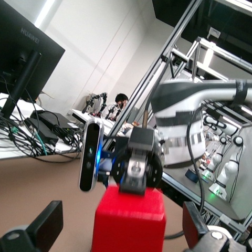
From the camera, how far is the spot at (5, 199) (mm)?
The depth is 500 mm.
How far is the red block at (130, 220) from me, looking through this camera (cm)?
The camera is 20.8 cm from the red block at (130, 220).
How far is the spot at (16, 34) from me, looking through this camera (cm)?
It's 79.5 cm away.
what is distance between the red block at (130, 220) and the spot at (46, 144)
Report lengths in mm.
I'd say 808 mm.
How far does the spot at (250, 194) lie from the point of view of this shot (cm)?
Depth: 190.5 cm.
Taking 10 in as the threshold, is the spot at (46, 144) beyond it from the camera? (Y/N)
Y
